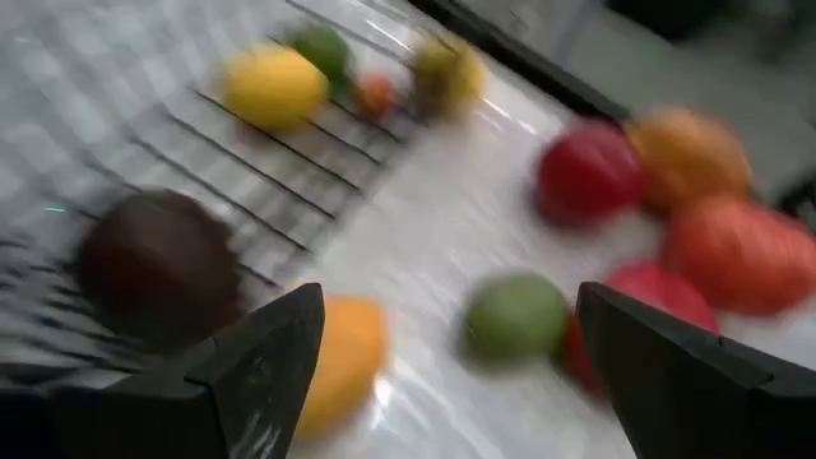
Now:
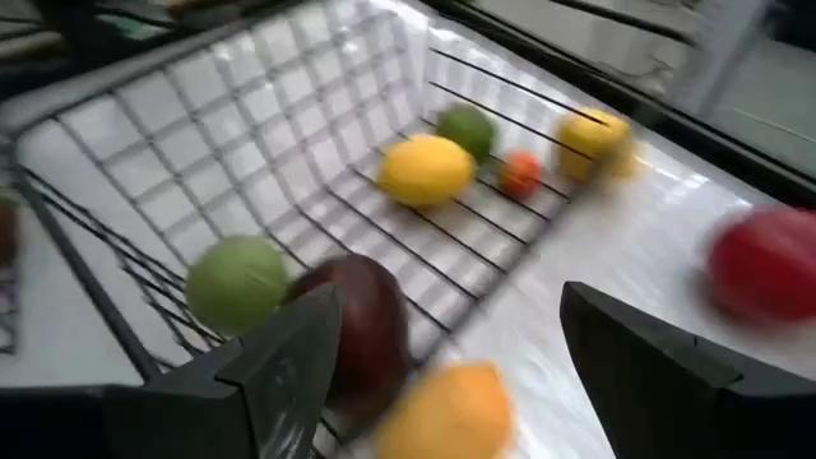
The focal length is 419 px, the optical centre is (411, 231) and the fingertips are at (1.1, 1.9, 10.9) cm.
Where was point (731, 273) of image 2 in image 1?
[554, 184]
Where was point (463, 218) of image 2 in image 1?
[318, 140]
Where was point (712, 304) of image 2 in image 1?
[541, 212]
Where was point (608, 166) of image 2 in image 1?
[454, 89]
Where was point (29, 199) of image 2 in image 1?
out of view
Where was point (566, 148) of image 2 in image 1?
[417, 72]
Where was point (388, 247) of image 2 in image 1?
[236, 171]
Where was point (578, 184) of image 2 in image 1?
[427, 106]
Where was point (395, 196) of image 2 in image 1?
[244, 118]
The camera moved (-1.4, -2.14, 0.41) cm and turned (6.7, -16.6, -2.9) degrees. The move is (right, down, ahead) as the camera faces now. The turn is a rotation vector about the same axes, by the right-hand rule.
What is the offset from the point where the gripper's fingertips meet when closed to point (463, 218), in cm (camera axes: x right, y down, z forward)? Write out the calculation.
Match in image 1: (318, 140)
Lens distortion: small
Corrected for the turn = (318, 140) rotated by (-6.7, 16.6, 2.9) degrees = (445, 190)
Shift in y = 190 - 218 = -28 px
Pixels from centre = 190 - 231 = -41 px
Depth = (focal length × move down - pixels from centre × move ahead) / shift = (419 × (-2.14) - (-41) × 0.41) / (-28) = (-896.66 - (-16.81)) / (-28) = -879.85 / (-28) = 31.4 cm
Right of the camera = (x - centre x) × depth / focal length = (463 - 411) × 31.4 / 419 = 3.9 cm
Down from the camera = (y - centre y) × depth / focal length = (218 - 231) × 31.4 / 419 = -1.0 cm
Offset = (right, down, depth) - fingertips = (3.9, -1.0, 31.4) - (1.1, 1.9, 10.9) = (2.8, -2.9, 20.5) cm
Would closing now pinch that exact spot? no
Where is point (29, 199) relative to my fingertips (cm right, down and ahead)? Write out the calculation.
Match in image 1: out of view, so can't triangulate
Depth by eye ≈ 16.6 cm
Right of the camera ≈ -15.3 cm
Down from the camera ≈ -1.3 cm
Offset = (right, down, depth) - fingertips = (-15.3, -1.3, 16.6) - (1.1, 1.9, 10.9) = (-16.4, -3.2, 5.7) cm
Would closing now pinch that exact spot? no
